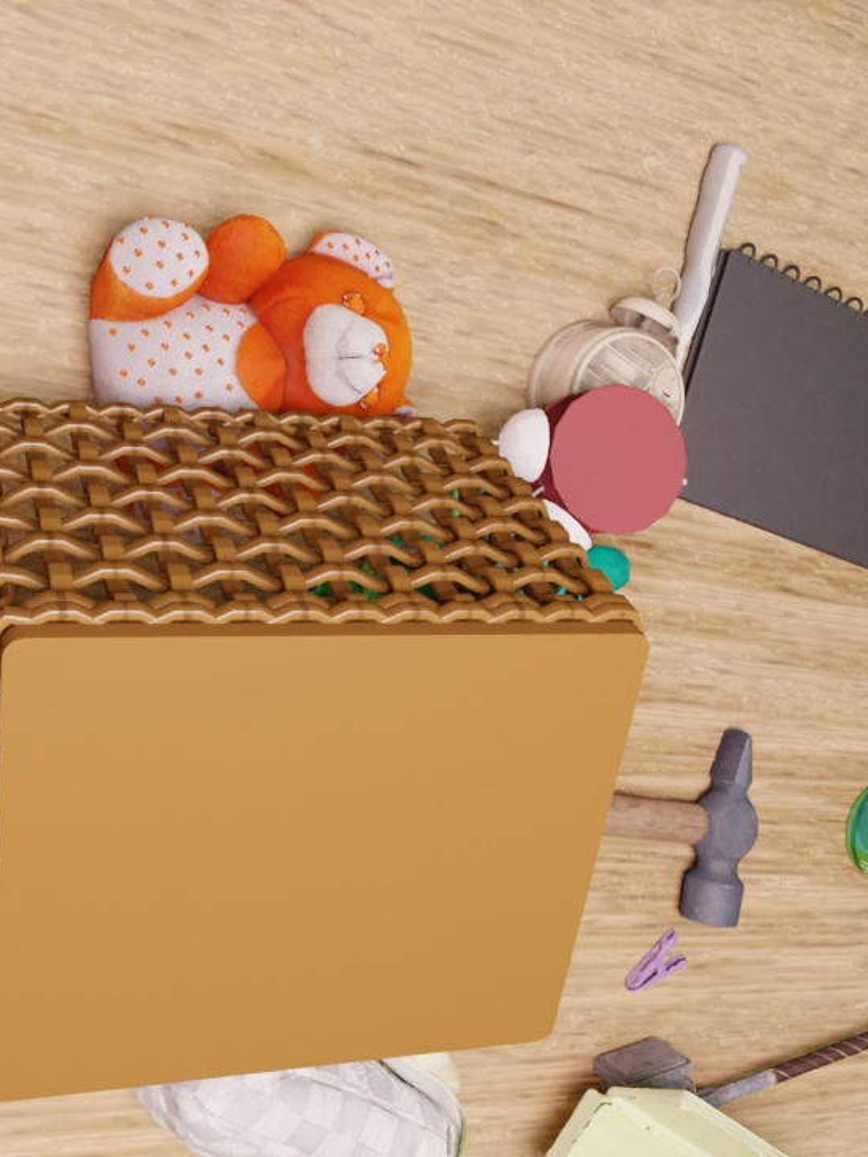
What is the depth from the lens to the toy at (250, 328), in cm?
75.8
